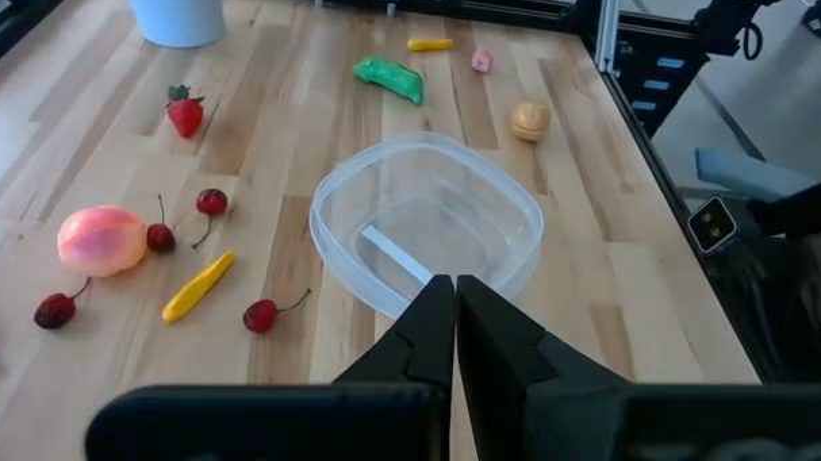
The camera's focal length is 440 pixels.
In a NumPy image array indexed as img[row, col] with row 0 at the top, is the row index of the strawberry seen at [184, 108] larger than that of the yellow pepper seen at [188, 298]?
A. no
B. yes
A. no
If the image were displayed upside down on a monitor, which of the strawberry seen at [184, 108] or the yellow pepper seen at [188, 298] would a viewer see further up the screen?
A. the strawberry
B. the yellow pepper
B. the yellow pepper
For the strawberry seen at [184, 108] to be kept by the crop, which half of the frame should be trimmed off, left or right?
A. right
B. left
A. right
